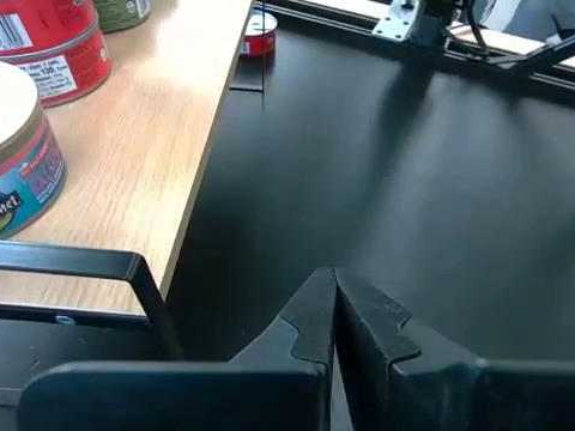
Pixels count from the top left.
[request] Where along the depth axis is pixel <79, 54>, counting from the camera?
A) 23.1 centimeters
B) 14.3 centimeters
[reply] A
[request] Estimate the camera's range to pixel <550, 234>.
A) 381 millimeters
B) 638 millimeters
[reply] A
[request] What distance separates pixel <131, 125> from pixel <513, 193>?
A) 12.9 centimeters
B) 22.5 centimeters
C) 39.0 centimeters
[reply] C
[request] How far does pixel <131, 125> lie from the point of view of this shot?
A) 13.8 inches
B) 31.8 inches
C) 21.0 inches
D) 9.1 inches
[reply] D
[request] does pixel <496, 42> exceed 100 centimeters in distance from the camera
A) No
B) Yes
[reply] A
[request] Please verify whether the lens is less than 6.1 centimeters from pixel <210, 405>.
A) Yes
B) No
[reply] A
